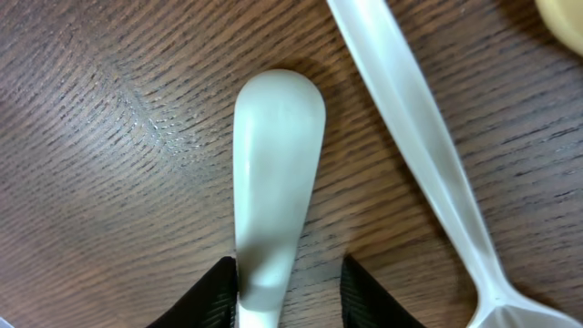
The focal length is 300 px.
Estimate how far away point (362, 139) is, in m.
0.08
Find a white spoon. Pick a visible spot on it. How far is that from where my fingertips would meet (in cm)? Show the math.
Where the fingertips would meet: at (288, 271), depth ~ 9.5 cm
White spoon: at (280, 112), depth ~ 7.1 cm
Forward = object depth - fingertip depth = 7.1 - 9.5 = -2.4 cm
Right of the fingertips ~ -0.2 cm
Down from the fingertips ~ -4.7 cm
Straight-line distance = sqrt(forward**2 + right**2 + down**2) = sqrt((-2.4)**2 + (-0.2)**2 + (-4.7)**2) = 5.3 cm
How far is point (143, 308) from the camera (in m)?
0.12
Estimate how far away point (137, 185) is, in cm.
9.5
